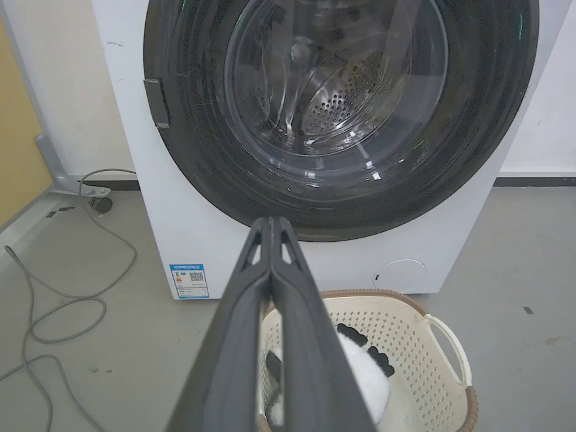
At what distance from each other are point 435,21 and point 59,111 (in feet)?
3.548

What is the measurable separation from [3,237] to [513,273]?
4.794ft

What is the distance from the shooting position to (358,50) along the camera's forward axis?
0.426 m

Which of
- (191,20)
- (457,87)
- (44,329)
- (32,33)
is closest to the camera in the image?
(191,20)

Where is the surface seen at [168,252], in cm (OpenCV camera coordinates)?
(-23.9, 7.5, 58.1)

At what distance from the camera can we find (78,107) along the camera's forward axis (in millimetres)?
904

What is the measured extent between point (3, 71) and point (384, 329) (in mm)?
1181

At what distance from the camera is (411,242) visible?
602mm

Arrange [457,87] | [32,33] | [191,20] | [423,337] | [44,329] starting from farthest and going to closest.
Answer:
[32,33] → [44,329] → [423,337] → [457,87] → [191,20]

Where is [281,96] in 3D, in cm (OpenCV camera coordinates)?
(-1.1, -19.2, 46.7)

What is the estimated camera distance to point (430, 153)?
0.456 metres

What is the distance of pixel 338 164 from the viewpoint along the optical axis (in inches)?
20.63

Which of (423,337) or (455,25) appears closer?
(455,25)

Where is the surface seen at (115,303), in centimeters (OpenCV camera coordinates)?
(-41.9, 21.3, 69.7)

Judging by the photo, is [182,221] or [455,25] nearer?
[455,25]

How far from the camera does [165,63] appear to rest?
14.11 inches

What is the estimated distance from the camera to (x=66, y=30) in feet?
2.540

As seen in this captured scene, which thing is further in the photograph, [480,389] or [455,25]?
[480,389]

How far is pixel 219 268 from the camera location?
2.018 ft

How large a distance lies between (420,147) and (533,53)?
175 millimetres

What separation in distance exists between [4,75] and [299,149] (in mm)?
898

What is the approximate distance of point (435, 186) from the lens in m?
0.480

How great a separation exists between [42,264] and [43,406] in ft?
1.404
